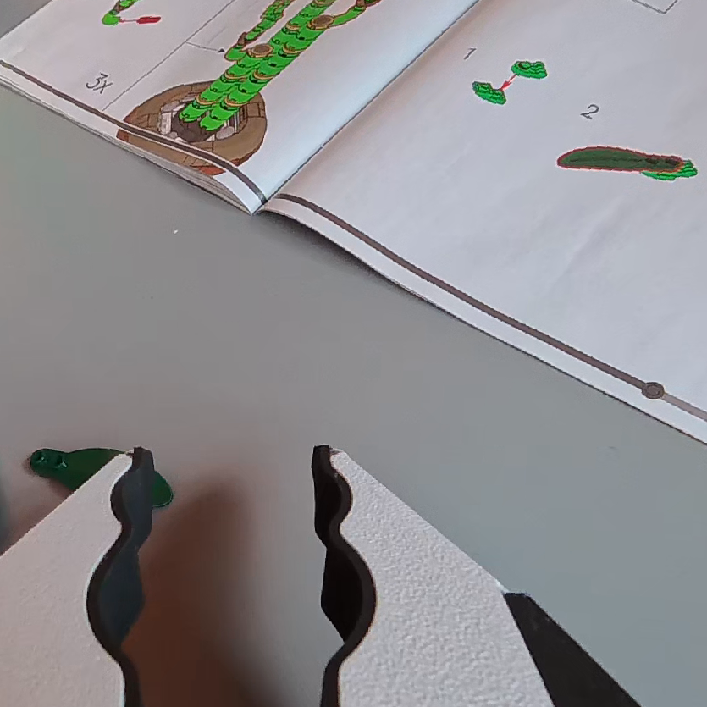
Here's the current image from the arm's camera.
Q: Compare the depth of point column 116, row 355 and point column 305, row 560; which is closer to the camera?
A: point column 305, row 560
Q: What distance is there between point column 387, row 433 and point column 118, row 65? (in cm)
A: 22.2 cm
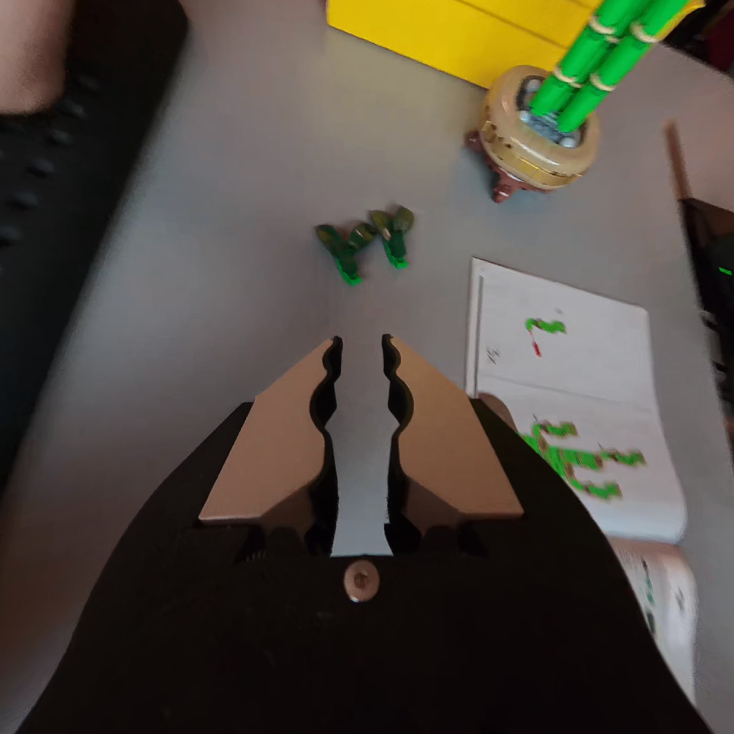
Q: Compare the depth of point column 548, row 470 and point column 350, row 350; which is closer to the camera?
A: point column 548, row 470
Q: What distance is there between point column 452, row 329 and point column 90, row 403? (in cm)
A: 22.5 cm
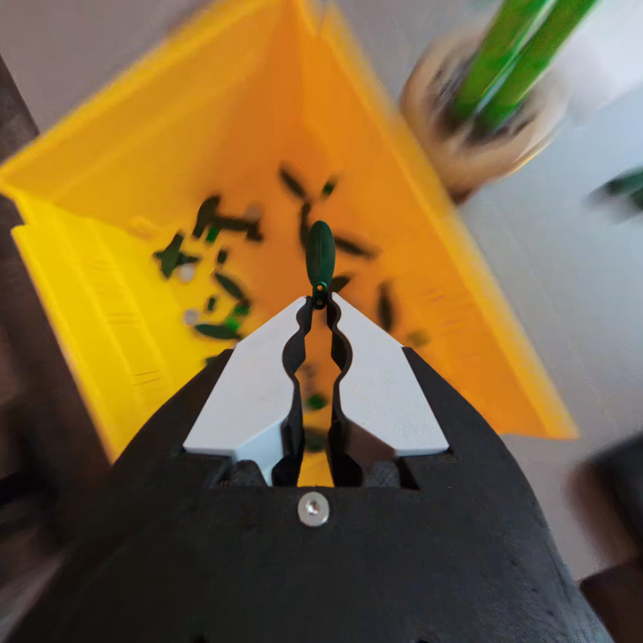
Q: Compare the depth of point column 414, row 352 and point column 518, row 212; which is closer to the camera?
A: point column 414, row 352
Q: What distance is there between point column 162, row 369 and point column 414, row 352? (in cm)
A: 19.0 cm
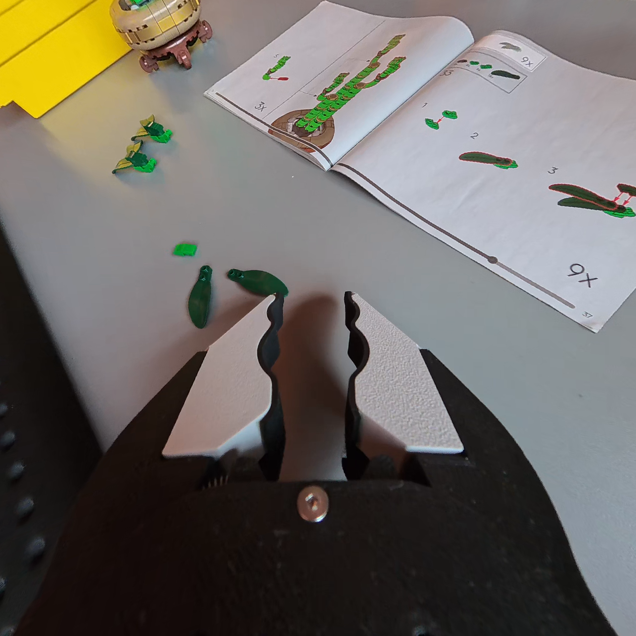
Q: Compare the depth of point column 628, row 291 and point column 210, row 217; which is closer to the camera?
A: point column 628, row 291
Q: What distance is there between point column 530, row 262 and point column 427, row 409? (in cm)
A: 13.2 cm
